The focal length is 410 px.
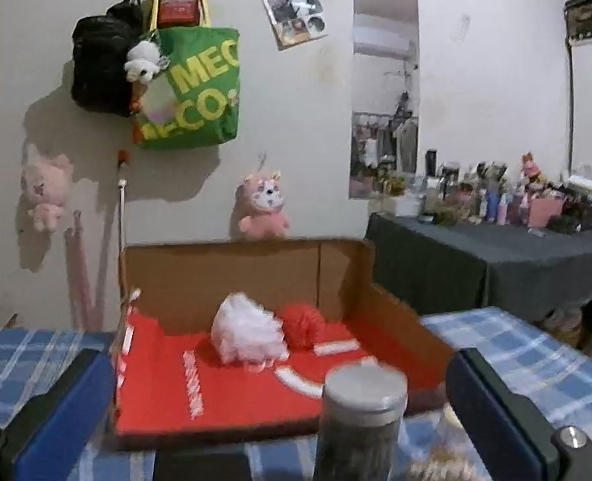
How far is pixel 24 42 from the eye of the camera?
1.063 meters

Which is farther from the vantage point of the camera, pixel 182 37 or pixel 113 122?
pixel 113 122

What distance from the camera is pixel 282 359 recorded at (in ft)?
1.694

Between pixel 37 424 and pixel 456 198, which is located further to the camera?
pixel 456 198

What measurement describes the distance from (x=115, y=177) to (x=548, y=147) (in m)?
2.012

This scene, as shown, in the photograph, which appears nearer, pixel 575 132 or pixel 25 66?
pixel 25 66

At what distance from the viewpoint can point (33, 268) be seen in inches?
49.37

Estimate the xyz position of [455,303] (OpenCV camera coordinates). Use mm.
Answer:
(434, 173, 1030)

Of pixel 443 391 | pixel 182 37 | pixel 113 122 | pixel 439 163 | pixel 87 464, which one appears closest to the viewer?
pixel 87 464

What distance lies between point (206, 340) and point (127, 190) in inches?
36.37

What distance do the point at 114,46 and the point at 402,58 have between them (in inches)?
42.23

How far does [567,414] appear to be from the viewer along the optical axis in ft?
1.195

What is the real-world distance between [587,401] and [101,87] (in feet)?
4.389

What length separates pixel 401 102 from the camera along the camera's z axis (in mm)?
1492

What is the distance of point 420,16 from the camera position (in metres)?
1.432

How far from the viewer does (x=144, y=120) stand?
1.100 meters

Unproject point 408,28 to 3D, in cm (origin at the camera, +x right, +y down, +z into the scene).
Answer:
(46.5, -85.6, 143.1)

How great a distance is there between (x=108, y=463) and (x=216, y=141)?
3.442 ft

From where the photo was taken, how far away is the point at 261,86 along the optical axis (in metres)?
1.342

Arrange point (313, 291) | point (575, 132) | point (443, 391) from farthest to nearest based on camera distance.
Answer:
1. point (575, 132)
2. point (313, 291)
3. point (443, 391)

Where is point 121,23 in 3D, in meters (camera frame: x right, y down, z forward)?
(-0.512, -0.647, 0.991)

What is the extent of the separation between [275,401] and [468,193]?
1221 millimetres

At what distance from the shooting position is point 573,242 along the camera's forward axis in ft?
3.886
